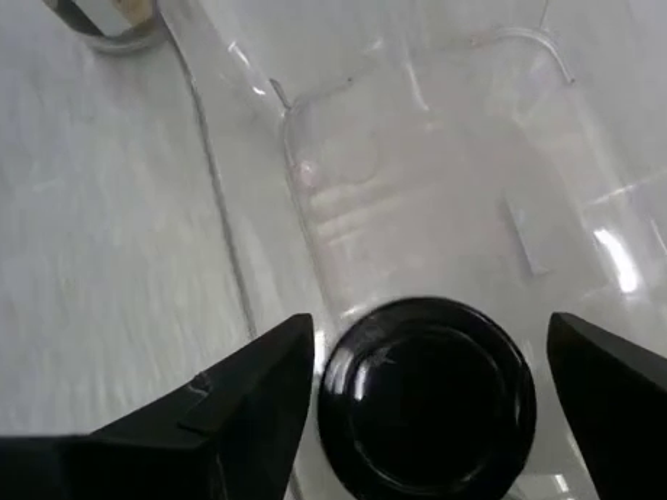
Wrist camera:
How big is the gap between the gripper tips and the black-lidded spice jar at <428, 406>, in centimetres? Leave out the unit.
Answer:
1.6
